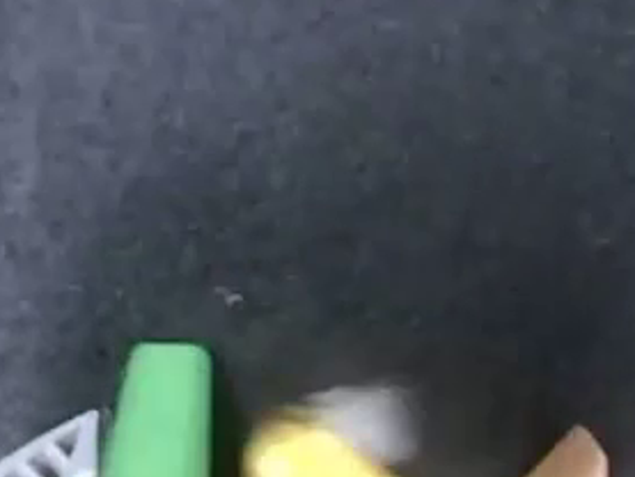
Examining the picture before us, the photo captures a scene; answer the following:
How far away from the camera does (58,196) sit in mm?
98

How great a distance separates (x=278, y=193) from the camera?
0.331 ft

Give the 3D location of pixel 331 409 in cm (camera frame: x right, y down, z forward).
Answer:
(0.1, 1.8, 11.0)

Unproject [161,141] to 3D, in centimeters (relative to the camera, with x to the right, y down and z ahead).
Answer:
(-1.5, -0.9, 9.7)

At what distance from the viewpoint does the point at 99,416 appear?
0.108 metres

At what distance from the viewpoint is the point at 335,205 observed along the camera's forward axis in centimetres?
10.2

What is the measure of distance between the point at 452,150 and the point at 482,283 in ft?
0.047

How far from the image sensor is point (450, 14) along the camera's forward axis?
9.7 centimetres

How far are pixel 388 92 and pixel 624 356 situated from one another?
38mm

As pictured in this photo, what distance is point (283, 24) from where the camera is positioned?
9.5cm

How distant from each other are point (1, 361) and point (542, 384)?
56 mm

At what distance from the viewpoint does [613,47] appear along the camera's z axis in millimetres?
101

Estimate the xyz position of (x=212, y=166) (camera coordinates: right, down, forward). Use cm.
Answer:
(-1.0, -0.7, 9.9)

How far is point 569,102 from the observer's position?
4.00 inches

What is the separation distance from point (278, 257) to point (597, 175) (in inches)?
1.22

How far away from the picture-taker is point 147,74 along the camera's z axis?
0.312 feet

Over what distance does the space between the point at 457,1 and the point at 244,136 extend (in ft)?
0.073
